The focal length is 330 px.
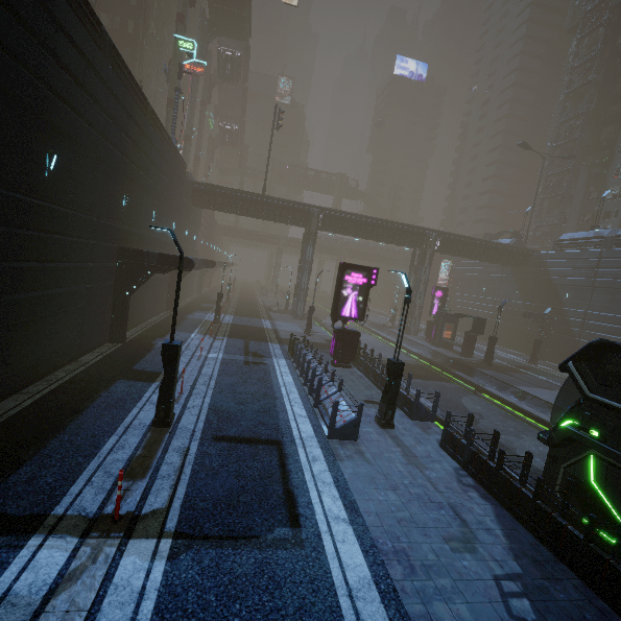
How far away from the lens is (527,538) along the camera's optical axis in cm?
765

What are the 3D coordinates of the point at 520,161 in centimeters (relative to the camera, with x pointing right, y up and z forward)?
(4347, 3100, 7053)

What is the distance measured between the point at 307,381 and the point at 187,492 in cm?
848

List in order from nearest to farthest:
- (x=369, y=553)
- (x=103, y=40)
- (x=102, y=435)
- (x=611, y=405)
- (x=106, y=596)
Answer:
(x=106, y=596), (x=369, y=553), (x=611, y=405), (x=102, y=435), (x=103, y=40)

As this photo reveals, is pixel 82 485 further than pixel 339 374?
No

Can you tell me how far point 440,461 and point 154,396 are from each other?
9724 mm

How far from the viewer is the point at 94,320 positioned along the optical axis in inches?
601

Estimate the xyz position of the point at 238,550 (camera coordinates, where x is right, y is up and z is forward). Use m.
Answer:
(-1.30, -4.29, 5.94)

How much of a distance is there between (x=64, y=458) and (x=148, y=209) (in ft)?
56.4

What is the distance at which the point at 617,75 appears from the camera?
4827 centimetres

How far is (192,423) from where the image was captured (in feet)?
33.3

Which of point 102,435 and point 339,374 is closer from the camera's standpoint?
point 102,435

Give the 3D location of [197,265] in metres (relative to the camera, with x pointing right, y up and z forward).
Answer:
(-9.71, 3.85, 28.45)

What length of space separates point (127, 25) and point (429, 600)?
5455cm

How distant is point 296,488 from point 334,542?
1635 mm

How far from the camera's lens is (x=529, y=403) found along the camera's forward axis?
68.0 feet

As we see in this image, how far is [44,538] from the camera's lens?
5482 millimetres

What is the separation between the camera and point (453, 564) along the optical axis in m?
6.52

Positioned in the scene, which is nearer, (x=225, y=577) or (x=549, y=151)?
(x=225, y=577)

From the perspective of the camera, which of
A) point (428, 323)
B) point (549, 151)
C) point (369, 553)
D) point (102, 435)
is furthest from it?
point (549, 151)

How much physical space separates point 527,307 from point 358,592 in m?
42.7

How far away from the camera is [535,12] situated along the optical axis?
66901 mm

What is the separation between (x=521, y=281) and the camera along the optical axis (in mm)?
41405
